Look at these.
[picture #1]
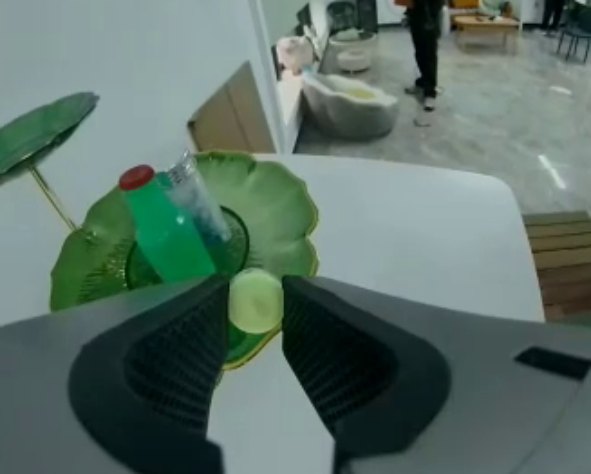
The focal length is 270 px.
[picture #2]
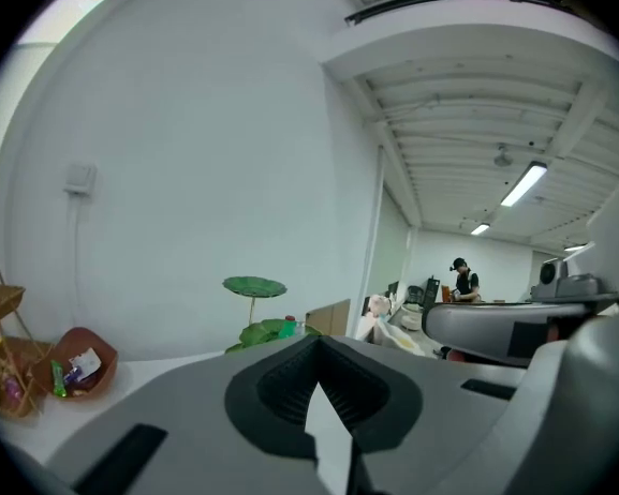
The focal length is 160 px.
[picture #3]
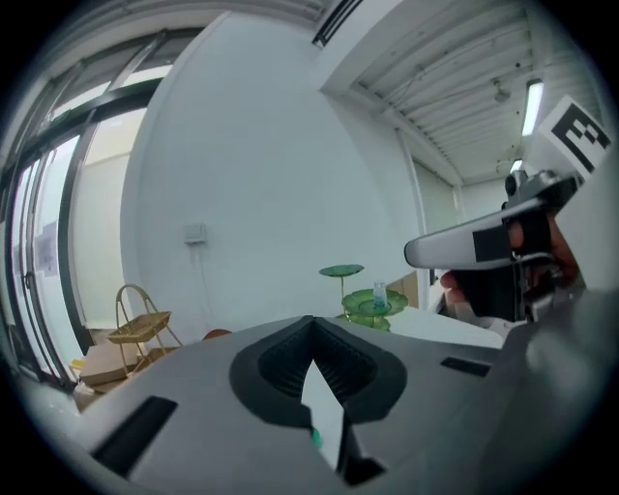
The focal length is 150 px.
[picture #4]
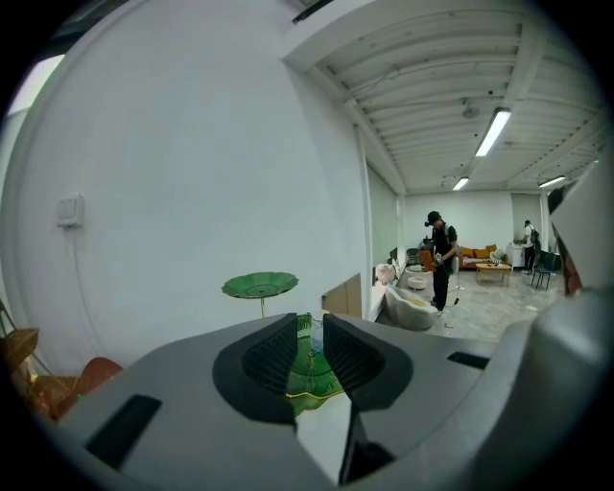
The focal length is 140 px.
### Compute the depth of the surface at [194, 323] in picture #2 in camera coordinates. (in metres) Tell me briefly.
Close to 0.51 metres.

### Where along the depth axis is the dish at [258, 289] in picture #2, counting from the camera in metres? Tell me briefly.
0.46 metres from the camera.

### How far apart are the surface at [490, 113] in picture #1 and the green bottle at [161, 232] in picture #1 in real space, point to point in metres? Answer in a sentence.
I'd say 2.98 metres.

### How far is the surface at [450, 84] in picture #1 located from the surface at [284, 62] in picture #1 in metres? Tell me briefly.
Estimated: 1.91 metres.

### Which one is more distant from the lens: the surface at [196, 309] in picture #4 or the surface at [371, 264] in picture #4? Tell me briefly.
the surface at [371, 264] in picture #4

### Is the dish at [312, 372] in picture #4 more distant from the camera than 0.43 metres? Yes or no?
no

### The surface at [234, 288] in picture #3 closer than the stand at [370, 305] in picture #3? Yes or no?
no

